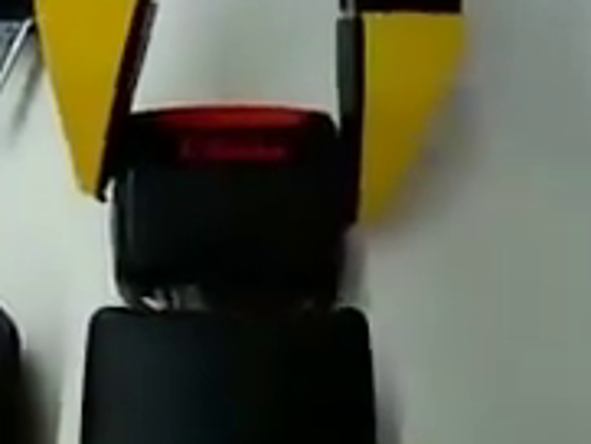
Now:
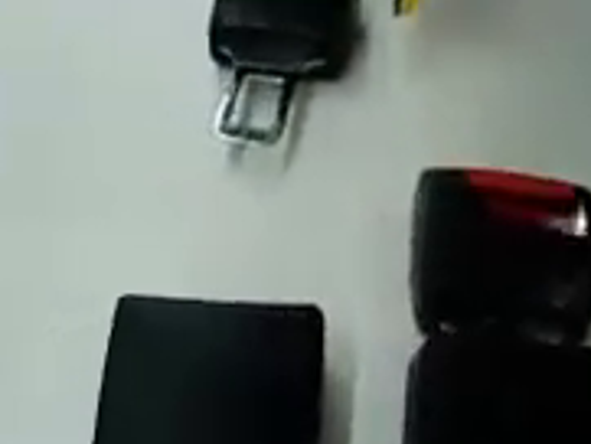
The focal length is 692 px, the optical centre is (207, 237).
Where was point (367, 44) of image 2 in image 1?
out of view
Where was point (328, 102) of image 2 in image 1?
hidden
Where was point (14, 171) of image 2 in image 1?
out of view
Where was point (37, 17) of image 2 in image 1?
out of view
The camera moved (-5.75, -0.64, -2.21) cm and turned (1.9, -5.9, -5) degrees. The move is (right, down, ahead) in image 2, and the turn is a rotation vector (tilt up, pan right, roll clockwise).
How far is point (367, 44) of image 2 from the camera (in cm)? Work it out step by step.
Same point in image 1: out of view, so can't triangulate
Estimated depth ≈ 24.9 cm
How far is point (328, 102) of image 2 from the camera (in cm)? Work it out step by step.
Same point in image 1: hidden, so can't triangulate
Estimated depth ≈ 23.4 cm
